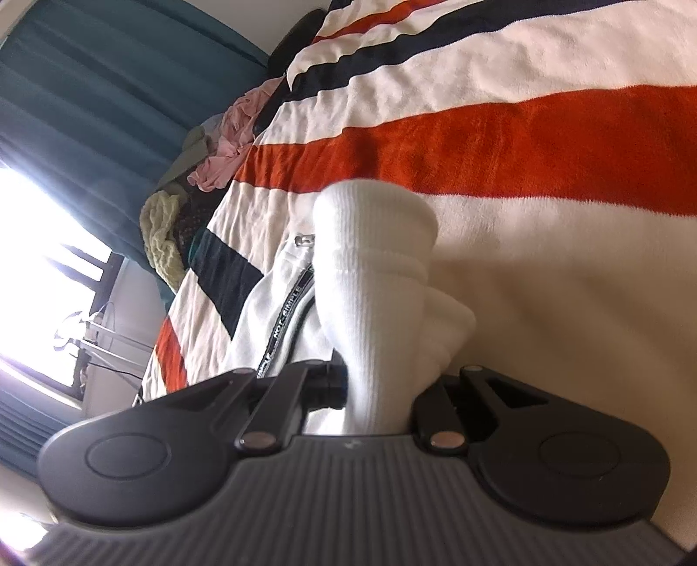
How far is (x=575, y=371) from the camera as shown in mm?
92

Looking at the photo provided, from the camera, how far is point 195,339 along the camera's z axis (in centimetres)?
46.6

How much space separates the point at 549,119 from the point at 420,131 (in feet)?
0.38

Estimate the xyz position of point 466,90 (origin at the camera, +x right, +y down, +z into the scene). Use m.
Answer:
(0.089, -0.147, 0.219)

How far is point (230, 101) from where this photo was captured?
4.997 ft

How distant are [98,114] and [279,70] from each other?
3.345ft

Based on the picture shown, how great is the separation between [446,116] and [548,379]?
8.08 inches

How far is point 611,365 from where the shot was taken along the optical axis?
82 millimetres

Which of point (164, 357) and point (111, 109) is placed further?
point (111, 109)

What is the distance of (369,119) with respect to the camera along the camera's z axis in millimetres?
320

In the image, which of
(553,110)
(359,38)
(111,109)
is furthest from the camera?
(111,109)

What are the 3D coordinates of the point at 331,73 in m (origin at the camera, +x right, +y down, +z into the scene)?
(-0.042, -0.347, 0.487)

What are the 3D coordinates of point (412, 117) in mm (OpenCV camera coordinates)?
(51, -139, 262)

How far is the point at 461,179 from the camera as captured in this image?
0.618 feet

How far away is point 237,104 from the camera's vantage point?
119.1cm

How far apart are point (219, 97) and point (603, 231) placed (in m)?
1.88

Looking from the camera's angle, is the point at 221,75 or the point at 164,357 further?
the point at 221,75

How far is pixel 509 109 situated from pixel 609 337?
0.526 feet

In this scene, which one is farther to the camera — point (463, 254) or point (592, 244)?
point (463, 254)

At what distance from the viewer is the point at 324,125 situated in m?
0.42

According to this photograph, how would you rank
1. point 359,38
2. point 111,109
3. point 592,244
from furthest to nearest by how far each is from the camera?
point 111,109
point 359,38
point 592,244

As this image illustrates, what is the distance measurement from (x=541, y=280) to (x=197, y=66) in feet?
6.35

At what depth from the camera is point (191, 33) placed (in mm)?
1277
